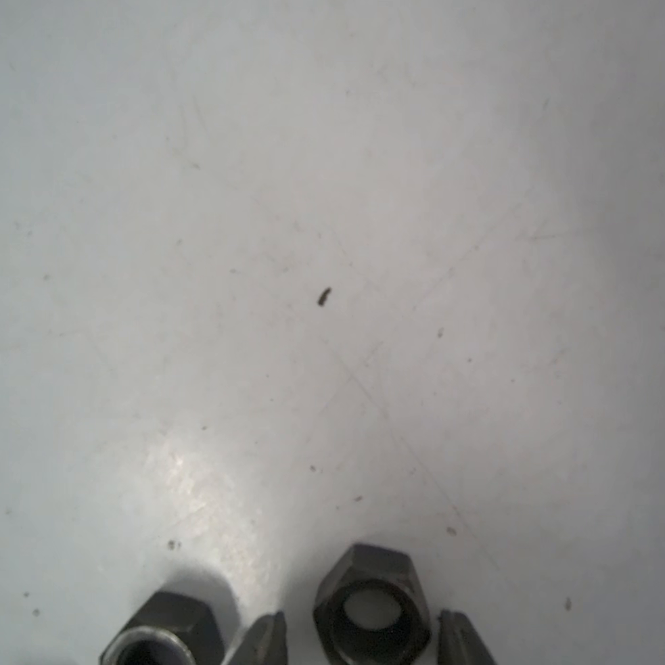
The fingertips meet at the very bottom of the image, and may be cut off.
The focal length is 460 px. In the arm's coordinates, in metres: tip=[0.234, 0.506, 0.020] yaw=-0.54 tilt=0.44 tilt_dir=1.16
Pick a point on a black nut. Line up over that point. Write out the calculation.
Black nut: at (375, 635)
Going straight down, the gripper lands at: (367, 639)
Offset right in the image ≈ 0.002 m
Offset up in the image ≈ 0.002 m
Image right, in the arm's axes = (cos(yaw), sin(yaw)) = (cos(-0.54), sin(-0.54)) = (0.858, -0.514)
Image up, in the arm's axes = (-sin(yaw), cos(yaw)) = (0.514, 0.858)
Move = offset right · image right + offset up · image up = 0.002 · (0.858, -0.514) + 0.002 · (0.514, 0.858) = (0.003, 0.001) m
Target = tip + move = (0.234, 0.506) + (0.003, 0.001) = (0.237, 0.507) m
Length of the move = √(0.003² + 0.001²) = 0.003 m
Lined up before the move (within 0.02 m)? 0.003 < 0.02, so yes
